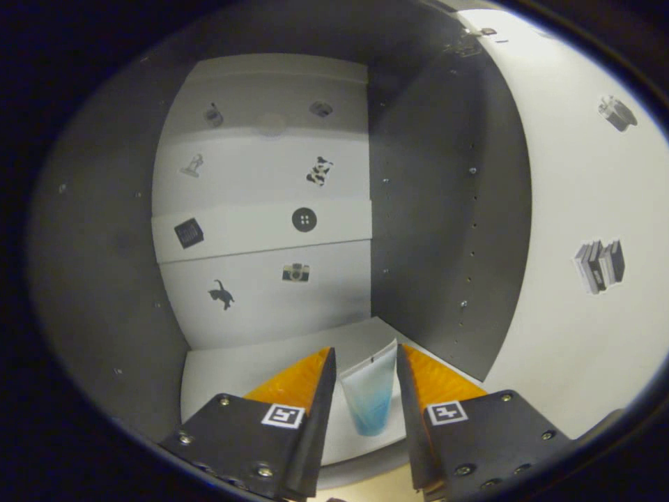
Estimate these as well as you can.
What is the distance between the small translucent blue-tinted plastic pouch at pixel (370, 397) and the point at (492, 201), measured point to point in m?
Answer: Roughly 0.215 m.
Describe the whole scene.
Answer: A fisheye camera looks past two gripper fingers, each with a square black-and-white marker at its base, toward a translucent blue tube on a white surface. Dark grey panels dotted with screws stand on either side of a white backdrop decorated with small greyscale pictures, including a panda, a button and a camera. Another white panel on the right shows a picture of a row of books.
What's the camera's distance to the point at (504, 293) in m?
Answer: The point at (504, 293) sits about 0.164 m away.
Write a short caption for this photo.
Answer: A two-jawed gripper closes in on a pale blue tube inside a box-like enclosure.
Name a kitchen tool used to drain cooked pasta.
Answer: A colander
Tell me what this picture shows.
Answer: It shows a wide-angle view of a gripper with black and orange fingers around a blue and white tube, with panels bearing small pictures behind it.
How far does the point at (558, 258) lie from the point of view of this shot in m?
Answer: 0.107 m or so.
